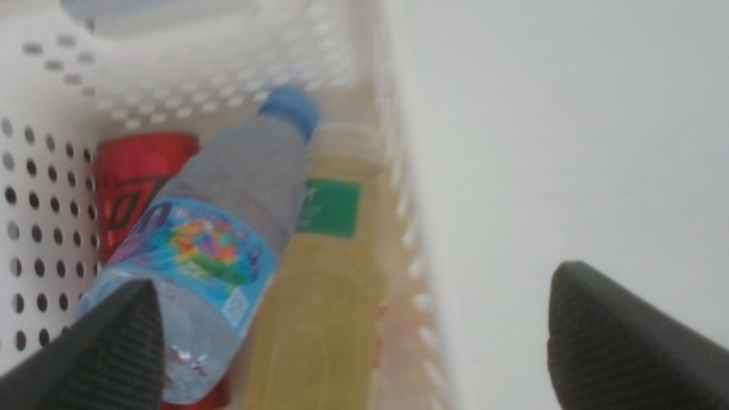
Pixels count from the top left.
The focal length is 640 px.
To line the gripper up with the red can seen at (141, 158), it needs to move 107 millimeters to the left.
The distance separating the bottle seen at (210, 234) from the fingertips is 146 millimeters.
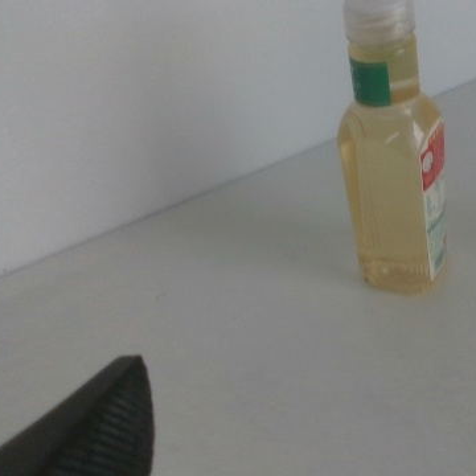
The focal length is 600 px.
To line the gripper up with the bottle seen at (392, 123), it needs to move 39 millimeters to the right.
